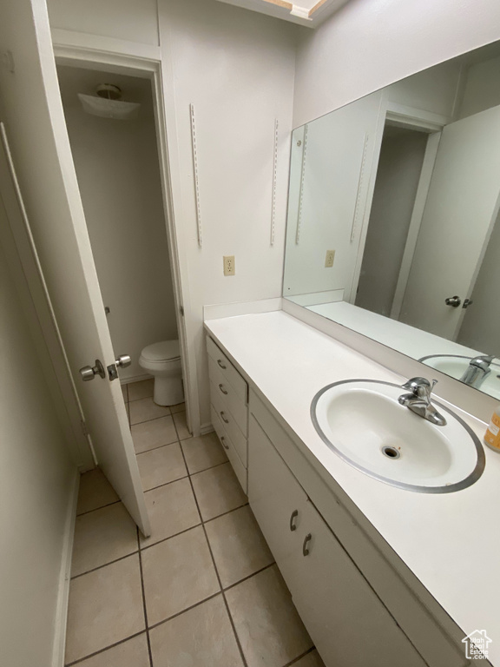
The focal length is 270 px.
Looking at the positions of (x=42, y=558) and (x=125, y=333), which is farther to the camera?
(x=125, y=333)

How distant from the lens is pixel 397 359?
1.07 meters

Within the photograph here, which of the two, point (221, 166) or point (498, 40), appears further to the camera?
point (221, 166)

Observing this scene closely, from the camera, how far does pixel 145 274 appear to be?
235cm

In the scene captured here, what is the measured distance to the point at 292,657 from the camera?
3.02ft

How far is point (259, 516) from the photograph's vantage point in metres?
1.19

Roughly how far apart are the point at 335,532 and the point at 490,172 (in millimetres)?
1094

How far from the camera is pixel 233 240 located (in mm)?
1525

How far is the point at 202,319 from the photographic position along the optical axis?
1596 mm

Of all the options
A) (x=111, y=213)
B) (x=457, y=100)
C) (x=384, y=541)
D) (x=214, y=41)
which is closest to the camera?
(x=384, y=541)

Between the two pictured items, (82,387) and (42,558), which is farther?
(82,387)

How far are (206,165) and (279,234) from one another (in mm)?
551

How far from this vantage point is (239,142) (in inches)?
54.2

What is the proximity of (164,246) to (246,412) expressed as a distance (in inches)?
69.4

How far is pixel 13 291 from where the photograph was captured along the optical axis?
3.67ft

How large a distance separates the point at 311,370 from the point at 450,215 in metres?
0.71

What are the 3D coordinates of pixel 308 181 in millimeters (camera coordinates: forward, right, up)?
(1502, 326, 849)

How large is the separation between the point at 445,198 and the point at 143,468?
194 cm

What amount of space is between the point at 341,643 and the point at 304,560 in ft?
0.60

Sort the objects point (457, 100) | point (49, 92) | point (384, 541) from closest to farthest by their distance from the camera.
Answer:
point (384, 541) < point (49, 92) < point (457, 100)

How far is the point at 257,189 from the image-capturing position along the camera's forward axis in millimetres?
1493

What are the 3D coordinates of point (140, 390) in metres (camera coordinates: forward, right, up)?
(2.40, -0.98, -0.51)

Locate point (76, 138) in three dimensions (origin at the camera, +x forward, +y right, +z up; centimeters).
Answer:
(187, -120, 135)
